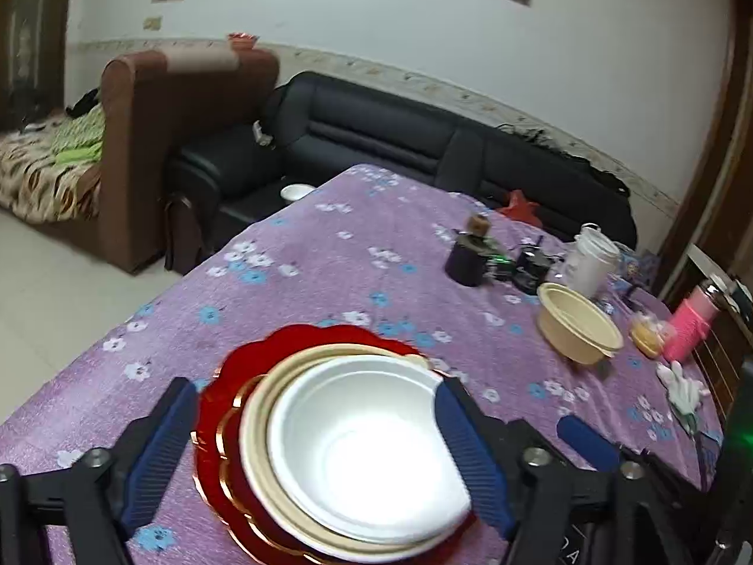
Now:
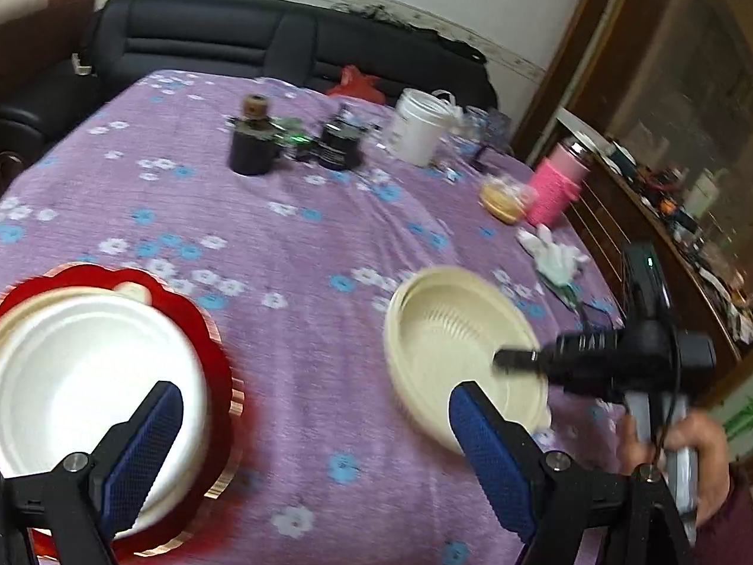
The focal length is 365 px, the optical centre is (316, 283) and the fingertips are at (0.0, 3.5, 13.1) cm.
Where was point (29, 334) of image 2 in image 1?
[321, 375]
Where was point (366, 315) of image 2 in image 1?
[553, 418]
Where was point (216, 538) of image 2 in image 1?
out of view
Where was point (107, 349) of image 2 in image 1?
[387, 406]
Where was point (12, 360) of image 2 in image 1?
[301, 393]
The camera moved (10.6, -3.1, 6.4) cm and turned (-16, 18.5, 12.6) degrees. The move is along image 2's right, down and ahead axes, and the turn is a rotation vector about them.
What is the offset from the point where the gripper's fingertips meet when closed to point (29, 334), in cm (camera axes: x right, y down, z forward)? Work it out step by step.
In image 1: (321, 375)
Lens distortion: too large to triangulate
Estimated depth ≈ 16.8 cm
Right of the camera ≈ -17.3 cm
Down from the camera ≈ 3.1 cm
From the fingertips = (right, down, depth) − fingertips = (-17.3, 3.1, 16.8) − (0.0, 3.5, 13.1) = (-17.3, -0.4, 3.7) cm
Is that point where the fingertips would close? no
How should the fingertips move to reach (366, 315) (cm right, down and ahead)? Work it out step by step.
In image 1: (553, 418)
Lens distortion: too large to triangulate
Estimated depth ≈ 32.8 cm
Right of the camera = (x − centre x) × depth / focal length = (366 − 316) × 32.8 / 365 = 4.5 cm
Down from the camera = (y − centre y) × depth / focal length = (315 − 283) × 32.8 / 365 = 2.9 cm
From the fingertips = (right, down, depth) − fingertips = (4.5, 2.9, 32.8) − (0.0, 3.5, 13.1) = (4.5, -0.6, 19.7) cm
Is that point where the fingertips would close? no
